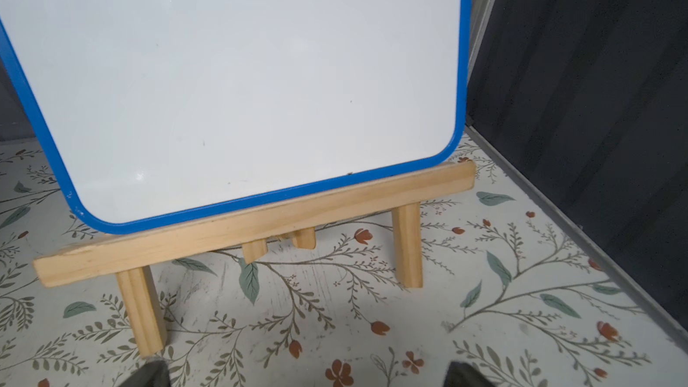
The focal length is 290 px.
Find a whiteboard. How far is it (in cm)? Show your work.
Location: (222, 82)
Endpoints: (18, 94), (464, 94)
Apparent span = 464 - 18 = 446 px
True span: about 20.7 cm
Depth = focal length * true span / apparent span = 290 * 20.7 / 446 = 13.5 cm
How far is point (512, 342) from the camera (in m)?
0.191
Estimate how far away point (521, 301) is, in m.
0.210
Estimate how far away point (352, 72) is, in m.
0.140
